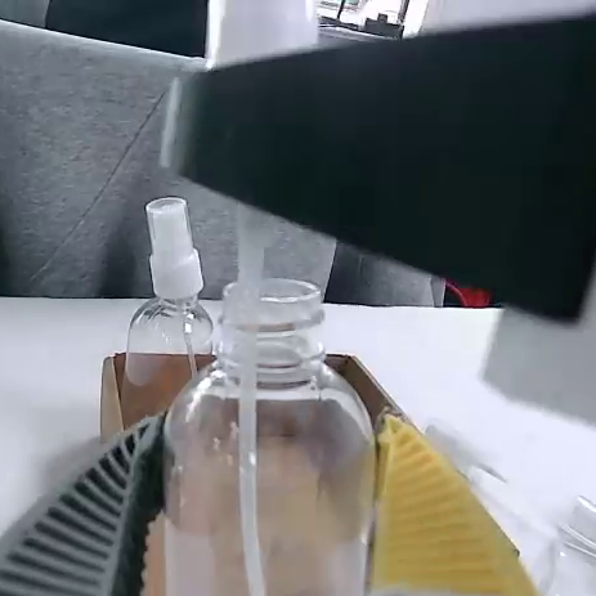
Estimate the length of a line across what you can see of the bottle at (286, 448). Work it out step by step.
Physical size ≈ 4.1 cm
Edges: (165, 448), (373, 448)
Apparent size = 373 − 165 = 208 px
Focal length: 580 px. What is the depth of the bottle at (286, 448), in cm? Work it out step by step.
Distance = focal length × physical size / apparent size = 580 × 4.1 / 208 = 11.4 cm
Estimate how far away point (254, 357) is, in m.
0.106
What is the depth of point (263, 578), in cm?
10.8
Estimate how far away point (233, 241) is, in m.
0.500
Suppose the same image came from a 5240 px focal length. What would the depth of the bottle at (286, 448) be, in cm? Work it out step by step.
Distance = focal length × physical size / apparent size = 5240 × 4.1 / 208 = 103.3 cm
